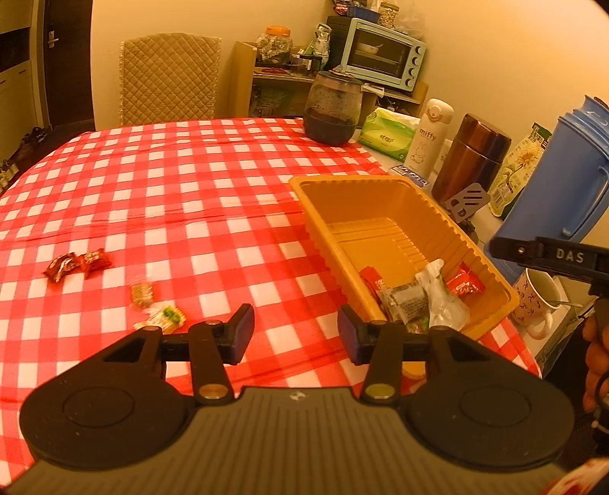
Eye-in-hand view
Between the orange plastic tray at (380, 198) and the spot at (187, 148), what's the distance, in inches? No need to be exact. Answer in a sentence.
Answer: The direct distance between the orange plastic tray at (380, 198) and the spot at (187, 148) works out to 14in.
Between the spot at (374, 211) and the spot at (56, 182), what's the distance, in inches? No need to be exact. Answer in a sentence.
Answer: The direct distance between the spot at (374, 211) and the spot at (56, 182) works out to 22in.
Between the chair at (169, 77) and the spot at (385, 94), what's the distance, in inches? No need to be exact. Answer in a sentence.
Answer: The direct distance between the chair at (169, 77) and the spot at (385, 94) works out to 38in.
